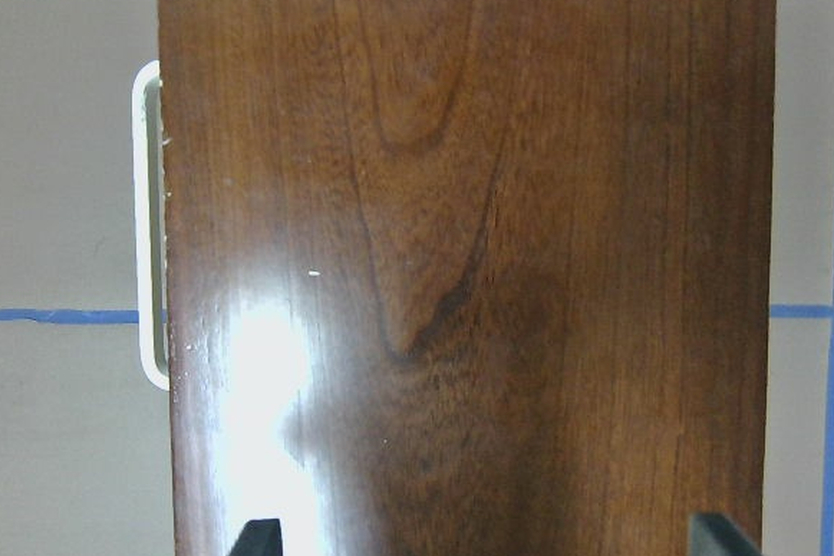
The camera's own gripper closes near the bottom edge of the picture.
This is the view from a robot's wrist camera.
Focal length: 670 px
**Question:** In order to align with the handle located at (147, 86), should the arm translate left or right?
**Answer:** left

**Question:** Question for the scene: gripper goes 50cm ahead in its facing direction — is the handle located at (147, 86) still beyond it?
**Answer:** No.

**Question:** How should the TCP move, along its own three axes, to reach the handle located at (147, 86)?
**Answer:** 16.8cm left, 14.5cm up, 21.8cm forward.

